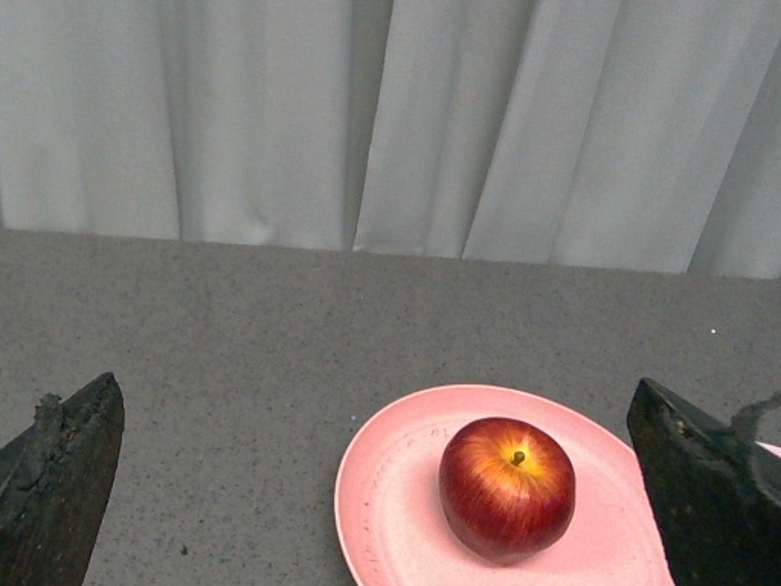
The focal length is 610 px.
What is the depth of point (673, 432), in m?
0.086
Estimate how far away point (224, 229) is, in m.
0.702
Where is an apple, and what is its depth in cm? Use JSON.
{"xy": [507, 481], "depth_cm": 34.4}
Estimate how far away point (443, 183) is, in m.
0.660
